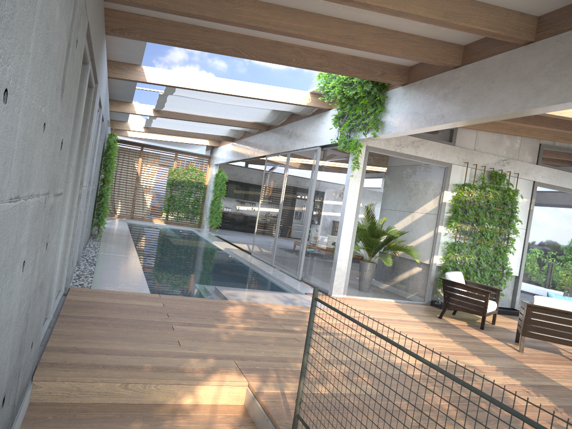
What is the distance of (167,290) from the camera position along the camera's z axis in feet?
23.9

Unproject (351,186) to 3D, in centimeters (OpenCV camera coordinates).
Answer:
(111, -48, 848)

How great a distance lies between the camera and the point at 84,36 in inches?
134

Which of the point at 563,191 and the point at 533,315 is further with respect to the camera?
the point at 563,191

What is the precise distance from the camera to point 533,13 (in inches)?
194

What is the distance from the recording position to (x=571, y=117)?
7076mm

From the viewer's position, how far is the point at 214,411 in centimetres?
359

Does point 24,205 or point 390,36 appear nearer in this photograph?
point 24,205

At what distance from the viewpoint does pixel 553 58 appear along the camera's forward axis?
4.74m

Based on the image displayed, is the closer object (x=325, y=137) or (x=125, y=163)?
(x=325, y=137)

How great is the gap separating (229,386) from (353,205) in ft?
17.1

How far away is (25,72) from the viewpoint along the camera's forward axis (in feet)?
5.45

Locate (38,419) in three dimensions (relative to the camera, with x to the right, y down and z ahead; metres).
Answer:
(-1.55, 1.28, 3.10)

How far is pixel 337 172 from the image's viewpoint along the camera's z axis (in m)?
9.19

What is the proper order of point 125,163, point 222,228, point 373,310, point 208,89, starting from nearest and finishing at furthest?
point 373,310 < point 208,89 < point 125,163 < point 222,228

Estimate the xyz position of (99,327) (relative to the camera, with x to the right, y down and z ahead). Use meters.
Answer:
(-1.74, 1.06, 4.62)

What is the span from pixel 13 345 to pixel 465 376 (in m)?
4.09

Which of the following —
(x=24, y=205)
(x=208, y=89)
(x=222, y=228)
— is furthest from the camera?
(x=222, y=228)

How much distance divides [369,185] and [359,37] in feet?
11.3

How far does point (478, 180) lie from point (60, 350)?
7.71 meters

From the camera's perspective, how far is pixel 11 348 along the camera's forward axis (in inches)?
88.5

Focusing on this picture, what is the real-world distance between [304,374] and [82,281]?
4.50 m

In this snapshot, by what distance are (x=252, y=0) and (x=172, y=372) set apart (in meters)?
3.75
